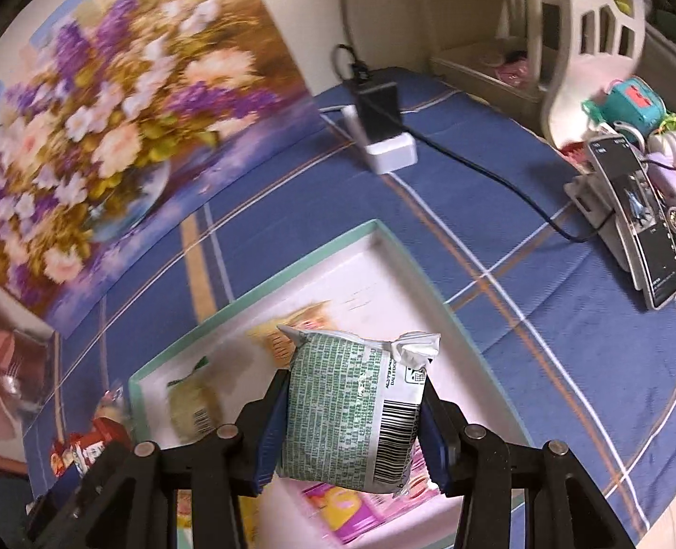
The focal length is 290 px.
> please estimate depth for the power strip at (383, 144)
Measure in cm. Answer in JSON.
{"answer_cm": 27.6}
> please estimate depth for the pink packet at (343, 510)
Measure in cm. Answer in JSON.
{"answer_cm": 12.9}
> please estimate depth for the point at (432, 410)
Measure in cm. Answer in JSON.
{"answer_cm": 8.3}
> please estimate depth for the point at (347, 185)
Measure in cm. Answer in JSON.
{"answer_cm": 29.9}
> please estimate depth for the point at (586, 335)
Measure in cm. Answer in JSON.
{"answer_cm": 16.3}
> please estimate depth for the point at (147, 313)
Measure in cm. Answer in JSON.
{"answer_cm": 30.8}
